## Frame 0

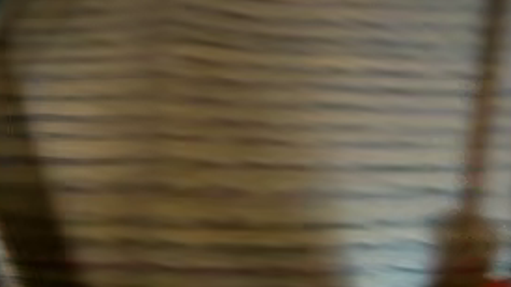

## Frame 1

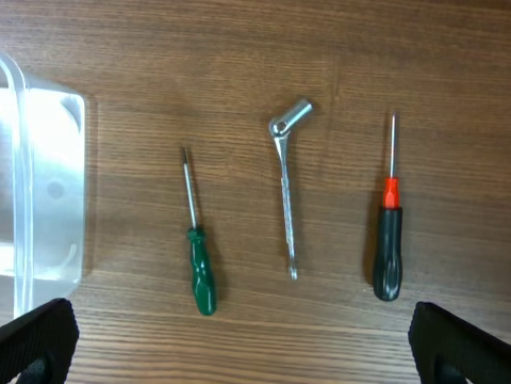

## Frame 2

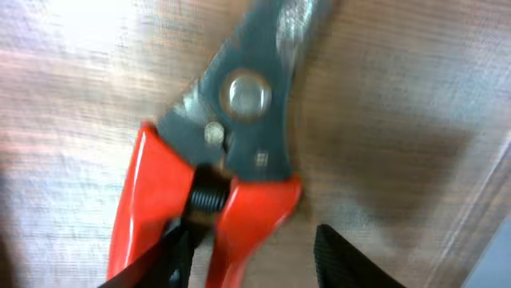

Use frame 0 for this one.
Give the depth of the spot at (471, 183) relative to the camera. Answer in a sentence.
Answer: The spot at (471, 183) is at a depth of 9.3 centimeters.
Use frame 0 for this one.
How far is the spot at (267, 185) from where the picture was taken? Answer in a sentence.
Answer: The camera sees the spot at (267, 185) at a depth of 8.8 centimeters.
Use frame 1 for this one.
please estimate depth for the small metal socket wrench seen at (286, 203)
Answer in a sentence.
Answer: Measured from the camera, the small metal socket wrench seen at (286, 203) is 27.9 centimeters away.
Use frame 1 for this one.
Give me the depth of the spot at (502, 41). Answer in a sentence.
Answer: The spot at (502, 41) is at a depth of 26.3 centimeters.
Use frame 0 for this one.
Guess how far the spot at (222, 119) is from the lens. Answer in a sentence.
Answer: The spot at (222, 119) lies at roughly 8.4 centimeters from the camera.
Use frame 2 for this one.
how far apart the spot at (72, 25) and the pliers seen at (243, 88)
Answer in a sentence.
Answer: As the crow flies, the spot at (72, 25) to the pliers seen at (243, 88) is 4.9 centimeters.
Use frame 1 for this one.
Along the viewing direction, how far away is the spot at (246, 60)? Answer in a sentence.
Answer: The spot at (246, 60) has a depth from the camera of 26.3 centimeters.
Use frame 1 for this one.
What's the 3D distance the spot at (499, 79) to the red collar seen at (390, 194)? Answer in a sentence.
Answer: Going straight from the spot at (499, 79) to the red collar seen at (390, 194) covers 12.0 centimeters.
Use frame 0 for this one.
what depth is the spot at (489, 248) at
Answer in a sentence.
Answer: The camera sees the spot at (489, 248) at a depth of 9.7 centimeters.
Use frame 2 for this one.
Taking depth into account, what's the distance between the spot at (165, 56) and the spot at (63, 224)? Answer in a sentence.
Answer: Taking depth into account, the spot at (165, 56) and the spot at (63, 224) are 6.9 centimeters apart.
